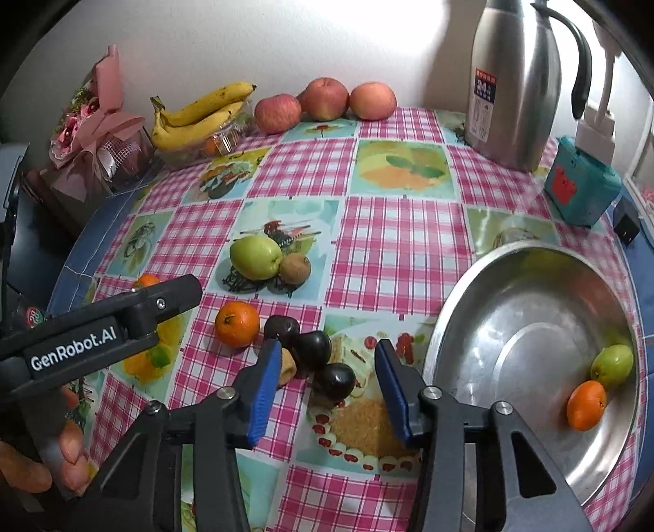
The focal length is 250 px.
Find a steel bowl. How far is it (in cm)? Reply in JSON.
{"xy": [523, 325], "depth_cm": 15.5}
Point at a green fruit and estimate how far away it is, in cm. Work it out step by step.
Position in the image: (255, 255)
Opposite edges: (255, 235), (255, 280)
Size in the image = 280 - 235 = 45 px
True size ≈ 3.8 cm
Depth = focal length * true size / size in the image = 250 * 3.8 / 45 = 21.1 cm
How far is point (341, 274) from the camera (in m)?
0.209
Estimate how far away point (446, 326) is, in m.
0.140
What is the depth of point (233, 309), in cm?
18.0
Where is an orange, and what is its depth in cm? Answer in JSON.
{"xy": [237, 320], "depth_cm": 17.6}
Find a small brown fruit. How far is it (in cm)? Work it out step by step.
Position in the image: (296, 267)
Opposite edges: (292, 284), (298, 253)
Size in the image = sqrt((298 - 292)^2 + (284 - 253)^2) = 32 px
True size ≈ 2.6 cm
Depth = focal length * true size / size in the image = 250 * 2.6 / 32 = 20.3 cm
